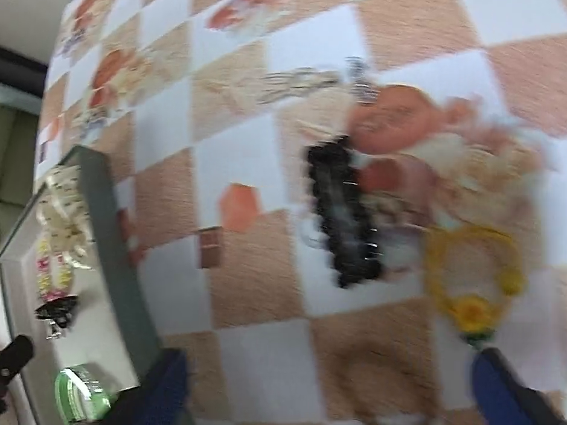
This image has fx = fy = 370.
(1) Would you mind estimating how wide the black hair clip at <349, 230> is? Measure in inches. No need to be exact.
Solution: 1 in.
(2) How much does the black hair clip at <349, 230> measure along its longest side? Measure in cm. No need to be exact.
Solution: 8 cm.
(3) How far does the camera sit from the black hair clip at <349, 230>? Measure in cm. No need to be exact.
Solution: 19 cm.
